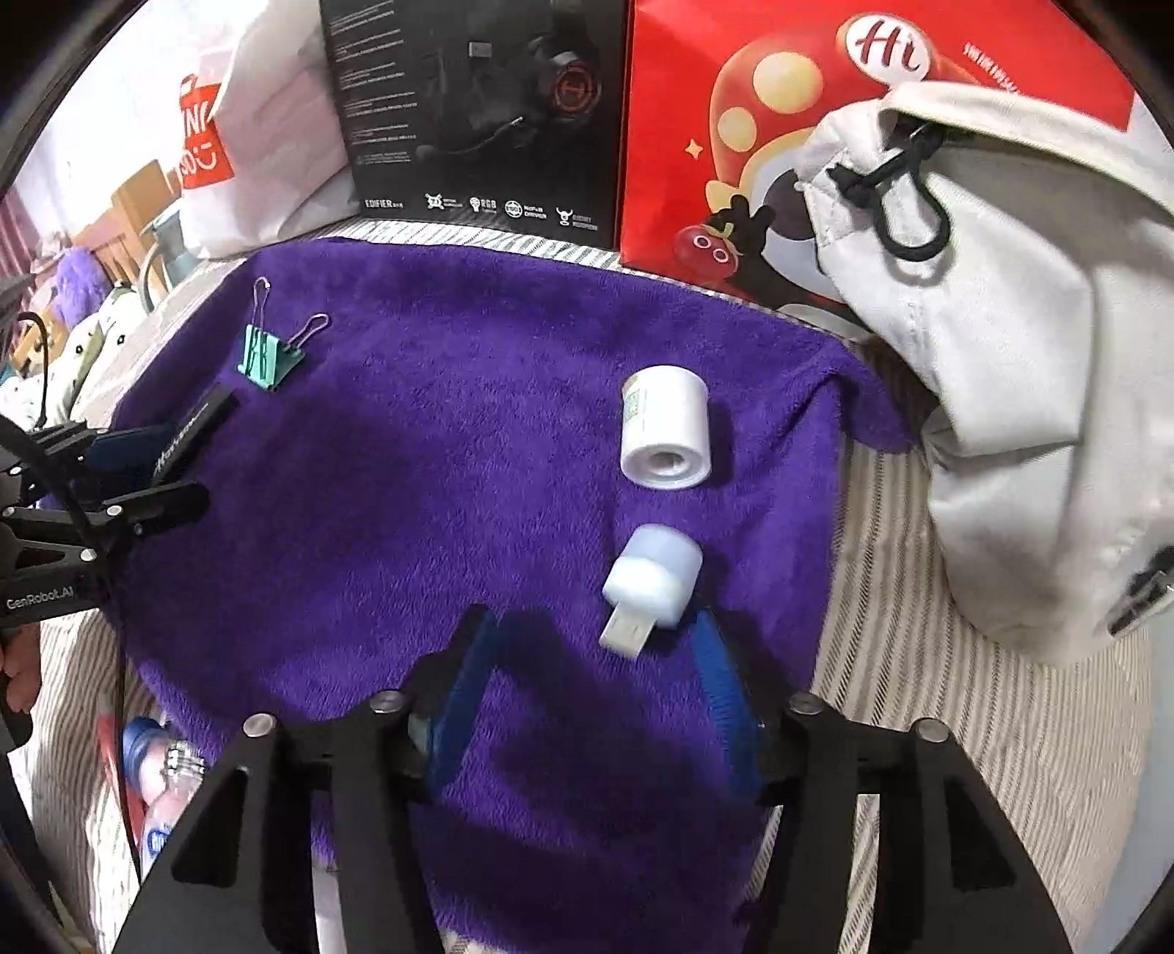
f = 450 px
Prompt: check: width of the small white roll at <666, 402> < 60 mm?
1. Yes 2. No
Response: 1. Yes

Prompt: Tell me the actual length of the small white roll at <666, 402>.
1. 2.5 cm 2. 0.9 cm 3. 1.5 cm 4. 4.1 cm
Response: 4. 4.1 cm

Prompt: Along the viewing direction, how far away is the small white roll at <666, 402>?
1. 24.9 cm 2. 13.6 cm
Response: 2. 13.6 cm

